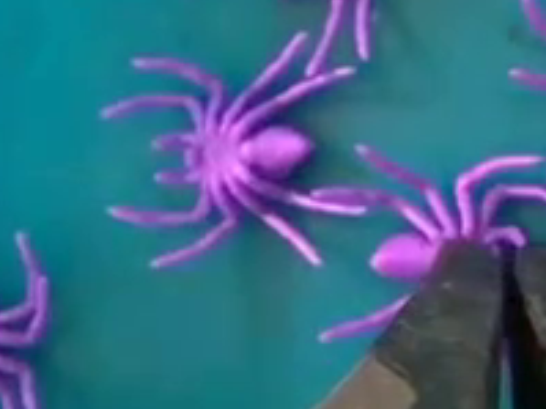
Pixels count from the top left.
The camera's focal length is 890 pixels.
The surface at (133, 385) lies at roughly 14.1 cm from the camera.
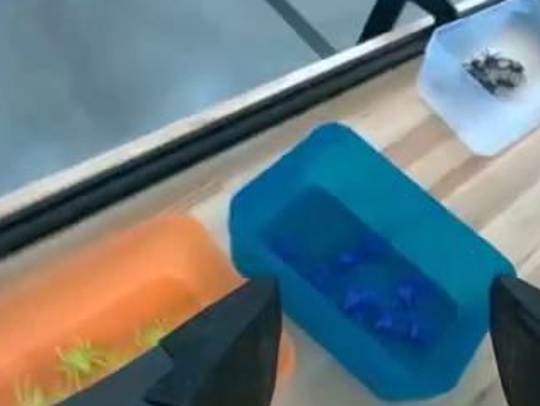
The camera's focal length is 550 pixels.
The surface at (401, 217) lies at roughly 43.1 cm from the camera.
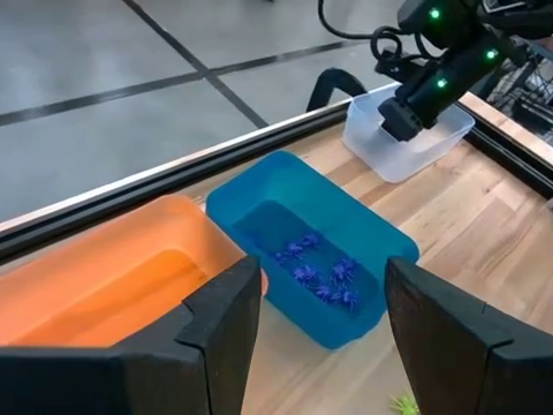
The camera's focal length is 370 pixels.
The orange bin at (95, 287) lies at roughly 32.8 cm from the camera.
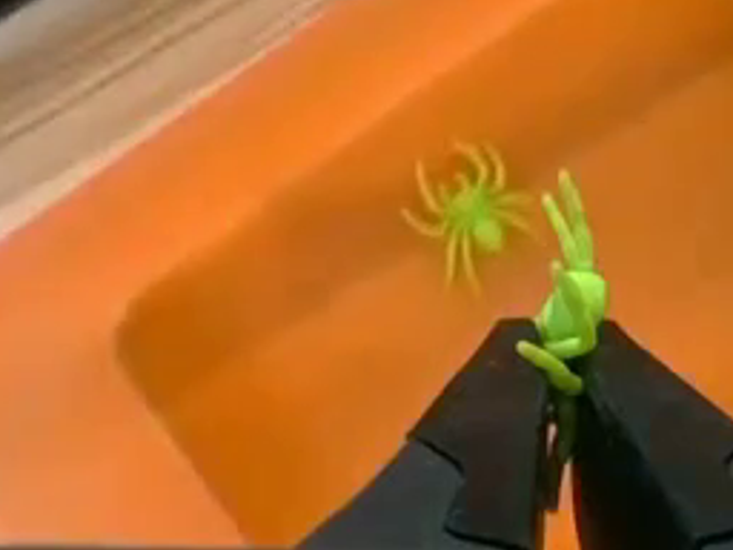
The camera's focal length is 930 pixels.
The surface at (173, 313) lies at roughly 21.9 cm from the camera.
